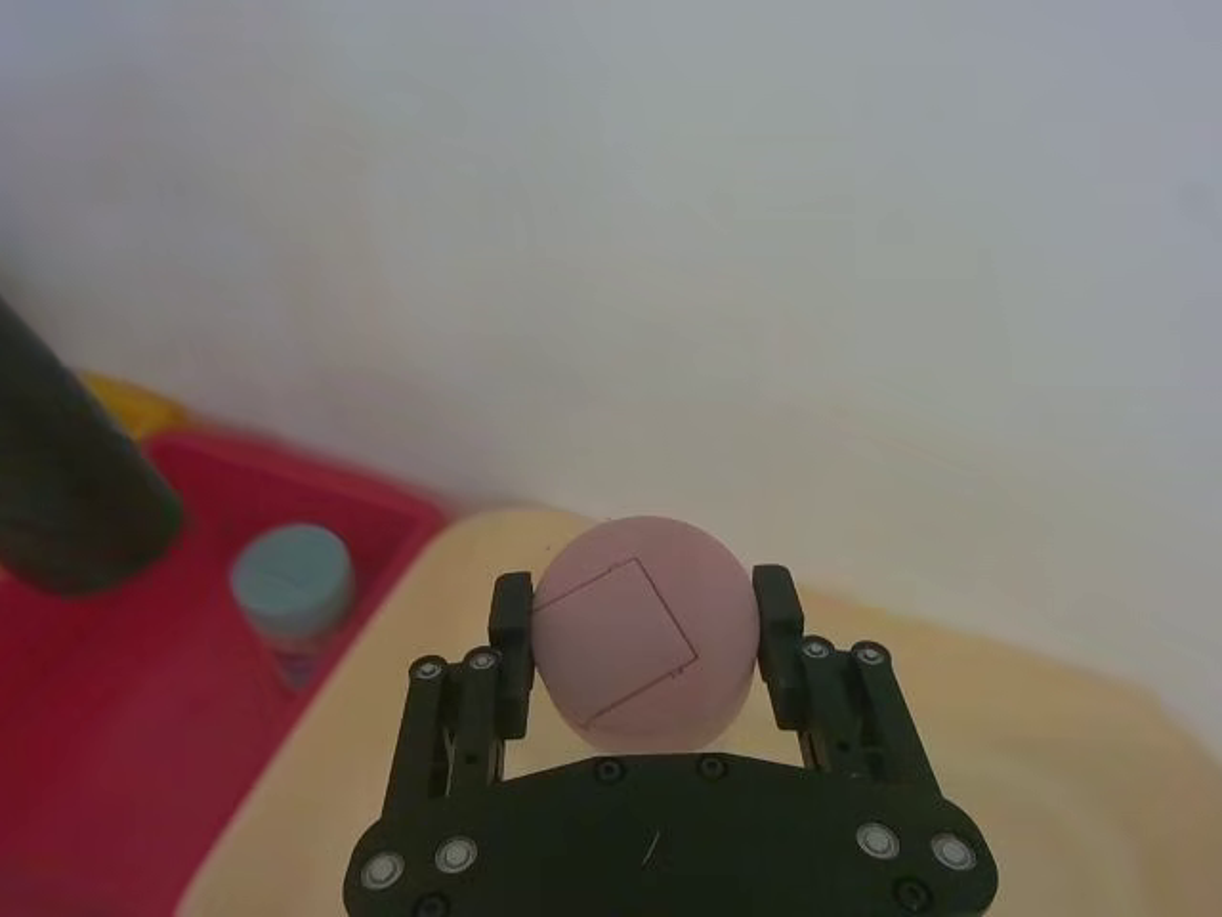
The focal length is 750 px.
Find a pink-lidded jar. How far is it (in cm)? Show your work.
Location: (640, 677)
Edges: (533, 635), (757, 635)
Size in the image = 757 - 533 = 224 px
Real size: about 4.9 cm
Distance from the camera = focal length * real size / size in the image = 750 * 4.9 / 224 = 16.4 cm
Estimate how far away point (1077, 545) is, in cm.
28.4
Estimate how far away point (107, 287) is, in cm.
39.6
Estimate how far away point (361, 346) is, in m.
0.36
